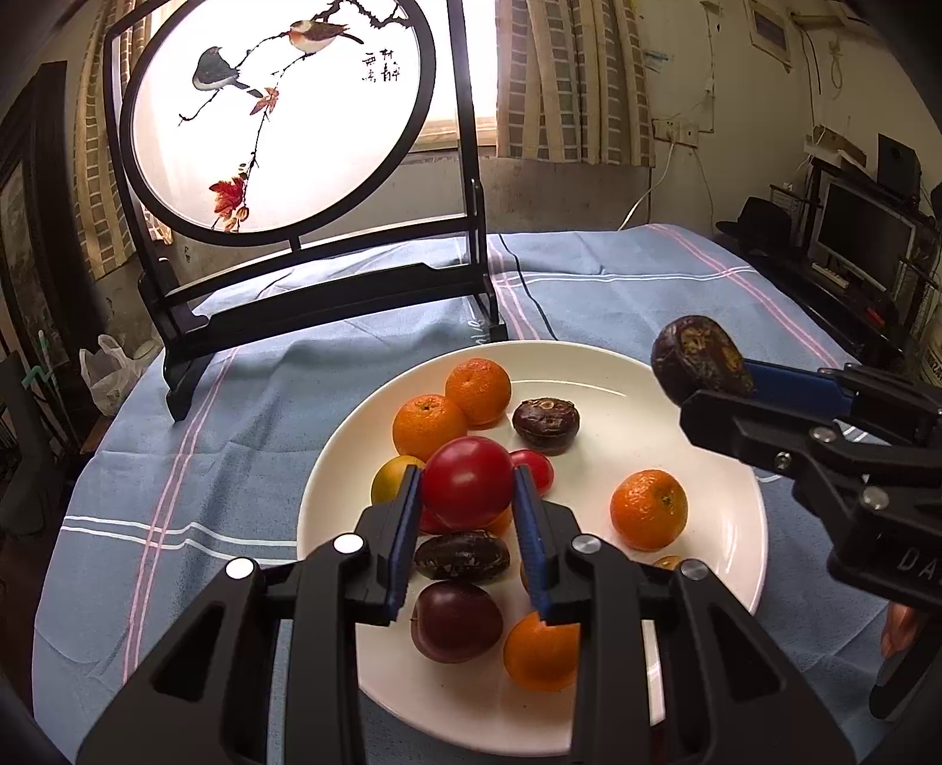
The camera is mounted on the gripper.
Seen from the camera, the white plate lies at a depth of 232 millimetres.
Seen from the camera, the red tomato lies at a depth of 104 millimetres.
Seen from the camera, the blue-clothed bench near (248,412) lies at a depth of 274 millimetres.
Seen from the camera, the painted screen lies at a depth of 212 millimetres.
